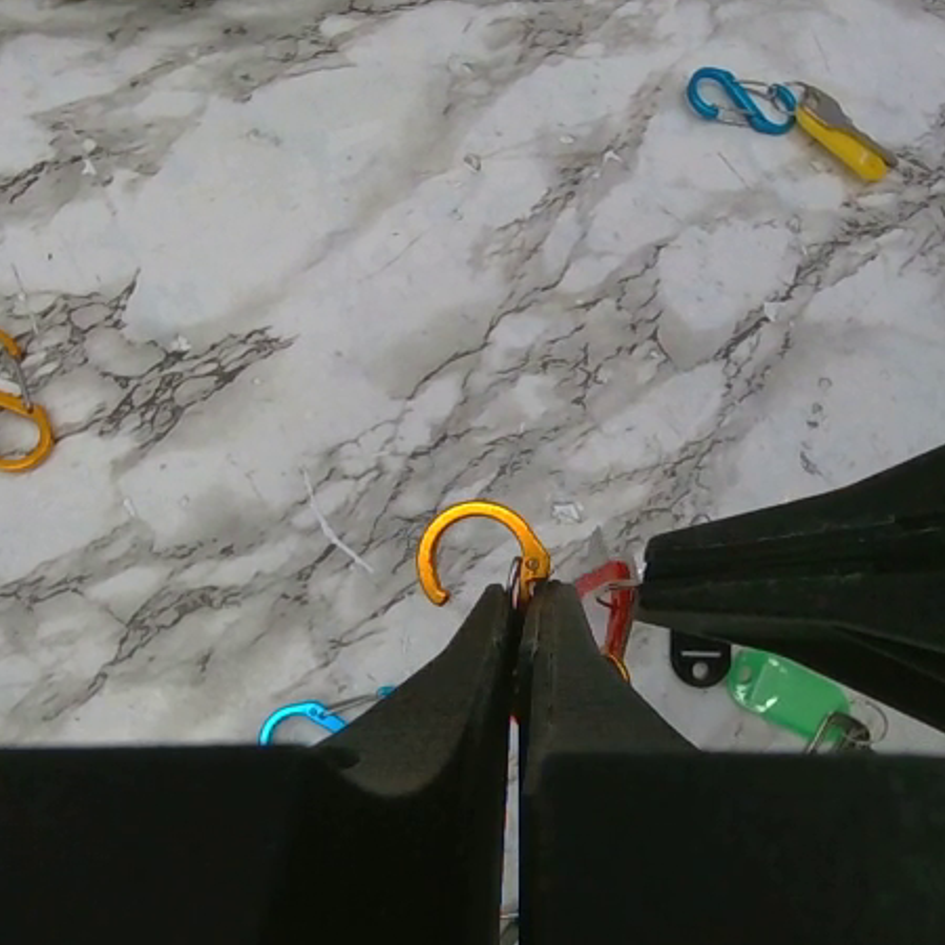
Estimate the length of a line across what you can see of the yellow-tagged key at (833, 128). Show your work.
Physical size: about 4.8 cm
Edge pixels: (803, 99), (882, 175)
Size in pixels = sqrt((882 - 803)^2 + (175 - 99)^2) = 110 px
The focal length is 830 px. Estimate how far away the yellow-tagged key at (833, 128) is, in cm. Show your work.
Distance = focal length * physical size / size in pixels = 830 * 4.8 / 110 = 36.2 cm
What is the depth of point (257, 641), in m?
0.268
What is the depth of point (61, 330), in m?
0.278
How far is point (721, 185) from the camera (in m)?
0.346
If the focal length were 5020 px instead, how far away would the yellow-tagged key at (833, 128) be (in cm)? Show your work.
Distance = focal length * physical size / size in pixels = 5020 * 4.8 / 110 = 219.1 cm
